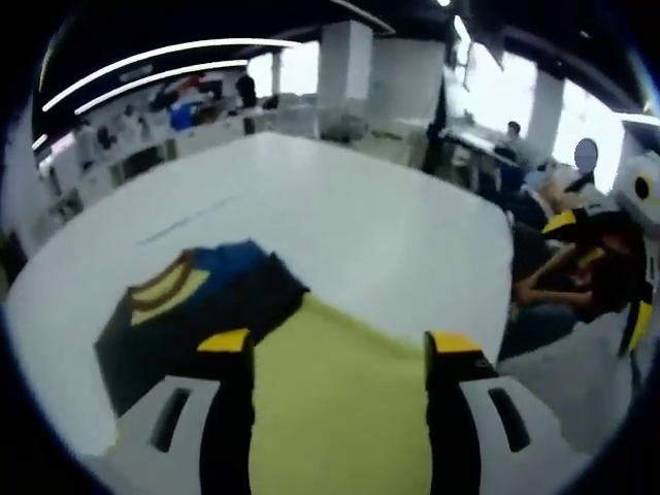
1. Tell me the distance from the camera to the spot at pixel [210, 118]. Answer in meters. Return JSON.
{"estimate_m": 1.8}
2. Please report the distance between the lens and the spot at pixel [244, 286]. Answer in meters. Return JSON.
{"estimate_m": 0.3}
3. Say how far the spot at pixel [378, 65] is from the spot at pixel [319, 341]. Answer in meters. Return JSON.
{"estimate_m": 5.5}
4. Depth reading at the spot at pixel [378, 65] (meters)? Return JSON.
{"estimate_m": 3.7}
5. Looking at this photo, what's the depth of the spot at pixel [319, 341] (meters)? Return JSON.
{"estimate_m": 0.2}
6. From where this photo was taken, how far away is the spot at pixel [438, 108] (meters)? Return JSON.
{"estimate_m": 0.7}
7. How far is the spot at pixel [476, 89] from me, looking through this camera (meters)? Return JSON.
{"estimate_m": 2.4}
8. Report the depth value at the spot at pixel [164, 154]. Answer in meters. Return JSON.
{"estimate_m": 2.1}
